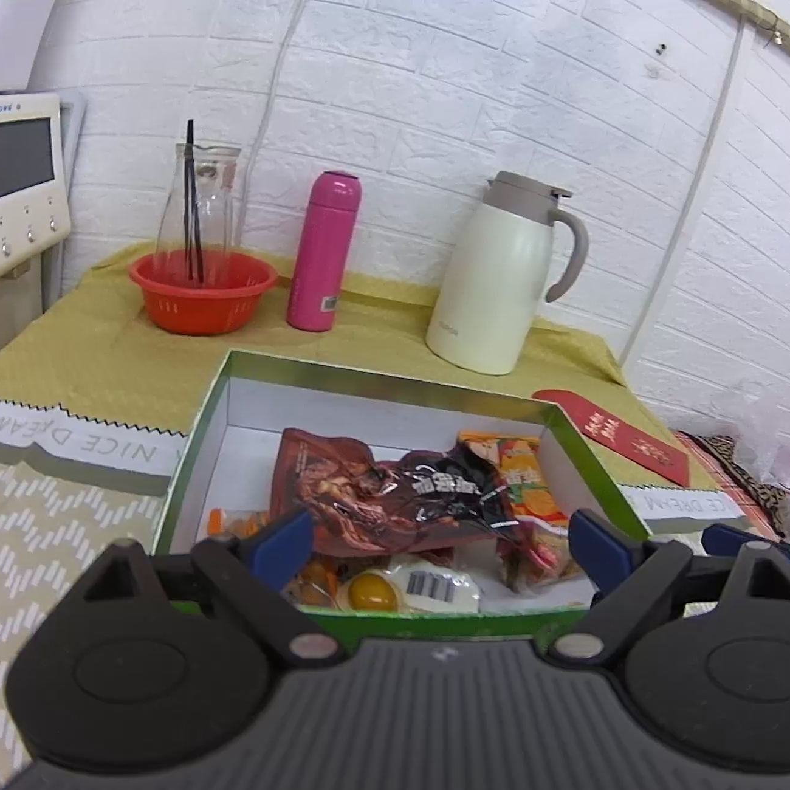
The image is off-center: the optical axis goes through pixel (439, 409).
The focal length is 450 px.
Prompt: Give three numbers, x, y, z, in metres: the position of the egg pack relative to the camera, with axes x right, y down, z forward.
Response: (-0.021, 0.105, 0.239)

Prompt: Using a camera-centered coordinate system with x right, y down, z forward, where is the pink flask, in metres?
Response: (-0.149, -0.187, 0.511)

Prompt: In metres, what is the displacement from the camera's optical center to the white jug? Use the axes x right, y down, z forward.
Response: (0.059, -0.162, 0.547)

